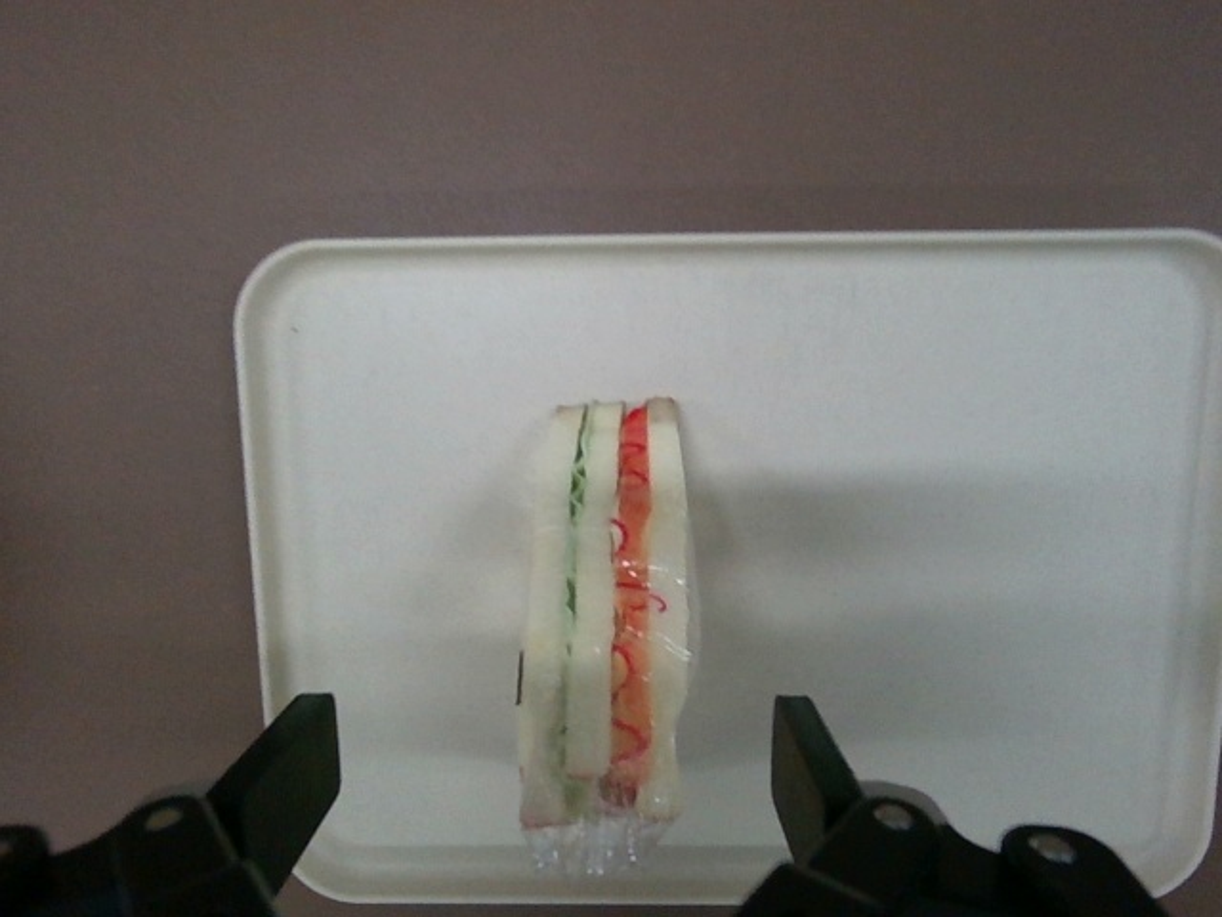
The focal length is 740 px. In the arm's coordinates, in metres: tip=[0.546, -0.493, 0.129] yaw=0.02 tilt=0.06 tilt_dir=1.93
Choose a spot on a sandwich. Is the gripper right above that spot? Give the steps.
Sandwich: at (606, 631)
Spot straight below the gripper: (575, 640)
Error right in the image ≈ 0.009 m
Error up in the image ≈ 0.001 m
Image right, in the arm's axes = (cos(yaw), sin(yaw)) = (cos(0.02), sin(0.02)) = (1.000, 0.020)
Image up, in the arm's axes = (-sin(yaw), cos(yaw)) = (-0.020, 1.000)
Move = error right × image right + error up × image up = 0.009 × (1.000, 0.020) + 0.001 × (-0.020, 1.000) = (0.009, 0.001) m
New position = tip + move = (0.546, -0.493) + (0.009, 0.001) = (0.555, -0.492) m
Length of the move = √(0.009² + 0.001²) = 0.009 m
Lined up (within 0.02 m)? 0.009 < 0.02, so yes
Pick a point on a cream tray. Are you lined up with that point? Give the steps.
Cream tray: at (917, 497)
Spot straight below the gripper: (575, 640)
Error right in the image ≈ 0.127 m
Error up in the image ≈ 0.026 m
Image right, in the arm's axes = (cos(yaw), sin(yaw)) = (cos(0.02), sin(0.02)) = (1.000, 0.020)
Image up, in the arm's axes = (-sin(yaw), cos(yaw)) = (-0.020, 1.000)
Move = error right × image right + error up × image up = 0.127 × (1.000, 0.020) + 0.026 × (-0.020, 1.000) = (0.126, 0.029) m
New position = tip + move = (0.546, -0.493) + (0.126, 0.029) = (0.672, -0.464) m
Length of the move = √(0.126² + 0.029²) = 0.129 m
Lined up (within 0.02 m)? 0.129 ≥ 0.02, so no
